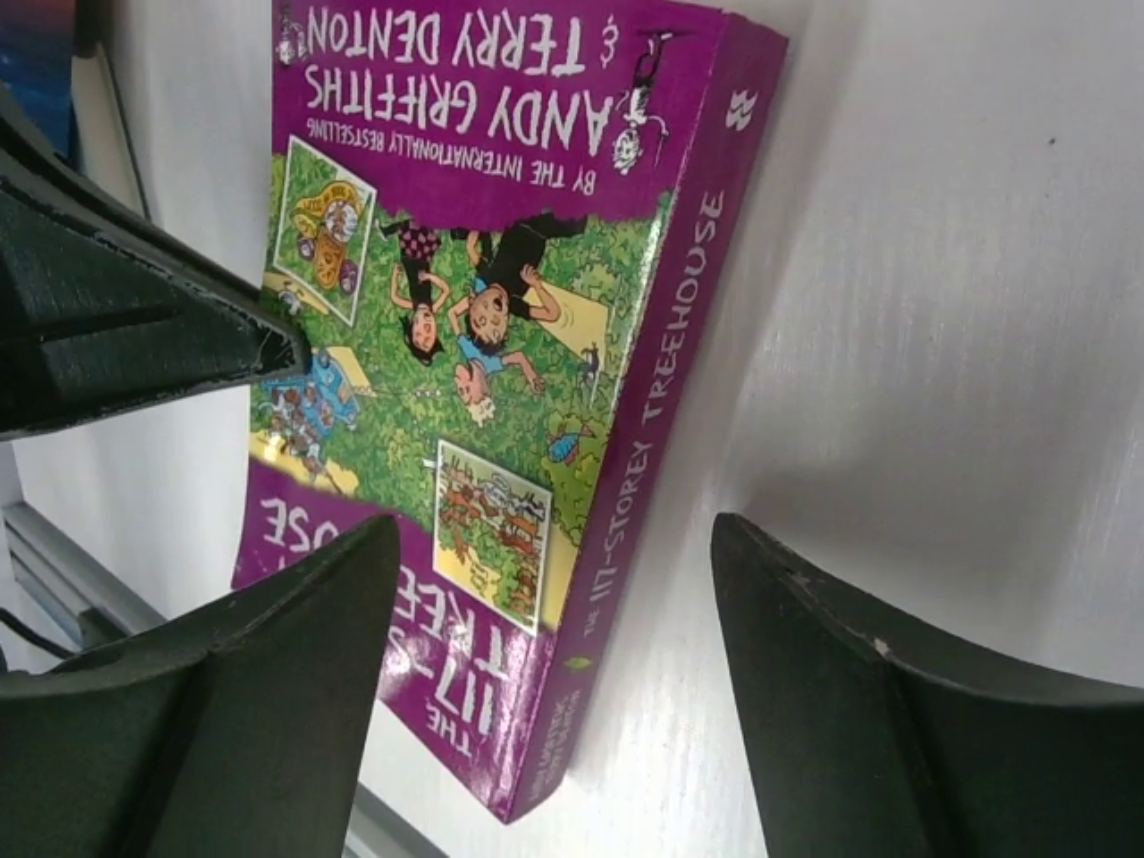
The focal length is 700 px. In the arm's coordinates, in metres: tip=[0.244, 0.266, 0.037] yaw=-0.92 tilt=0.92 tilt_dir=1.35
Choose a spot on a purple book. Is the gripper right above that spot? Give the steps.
Purple book: at (510, 179)
Going straight down, the gripper lands at: (567, 524)
Gap right in the image ≈ -0.012 m
Gap up in the image ≈ 0.072 m
Image right, in the arm's axes = (cos(yaw), sin(yaw)) = (cos(-0.92), sin(-0.92)) = (0.606, -0.796)
Image up, in the arm's axes = (-sin(yaw), cos(yaw)) = (0.796, 0.606)
Move = gap right · image right + gap up · image up = -0.012 · (0.606, -0.796) + 0.072 · (0.796, 0.606) = (0.050, 0.053) m
Goal = tip + move = (0.244, 0.266) + (0.050, 0.053) = (0.294, 0.319) m
Length of the move = √(0.050² + 0.053²) = 0.073 m
Lined up (within 0.02 m)? 0.073 ≥ 0.02, so no
